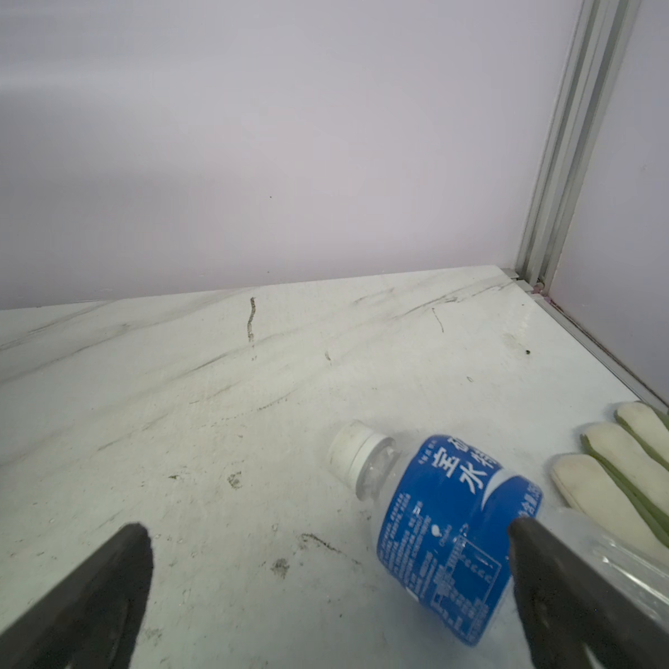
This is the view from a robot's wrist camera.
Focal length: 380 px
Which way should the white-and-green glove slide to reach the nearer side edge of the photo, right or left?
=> right
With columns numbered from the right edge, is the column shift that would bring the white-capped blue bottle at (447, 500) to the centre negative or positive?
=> positive
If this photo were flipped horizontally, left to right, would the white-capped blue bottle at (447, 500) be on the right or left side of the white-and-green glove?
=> right
